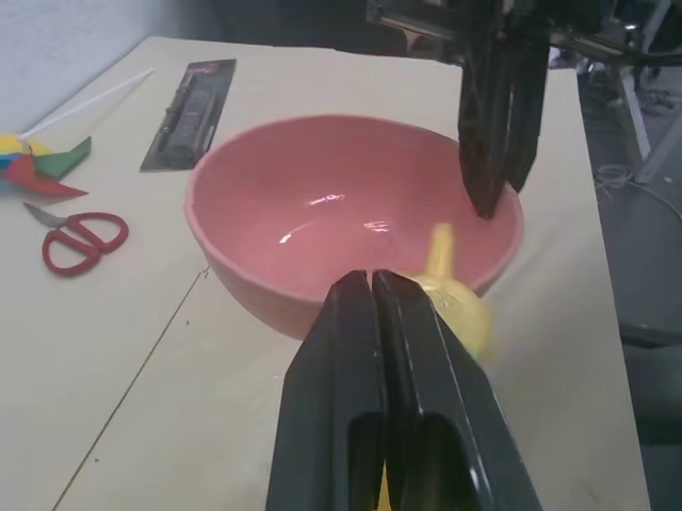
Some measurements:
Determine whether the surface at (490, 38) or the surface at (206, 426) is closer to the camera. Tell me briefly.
Going with the surface at (490, 38).
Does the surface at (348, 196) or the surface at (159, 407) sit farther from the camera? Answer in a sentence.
My answer is the surface at (159, 407).
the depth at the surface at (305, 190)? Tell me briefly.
Maybe 22.1cm.
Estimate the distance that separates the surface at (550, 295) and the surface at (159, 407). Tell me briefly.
Estimated: 32.0cm.
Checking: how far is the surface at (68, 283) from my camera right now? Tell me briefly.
About 38.8cm.
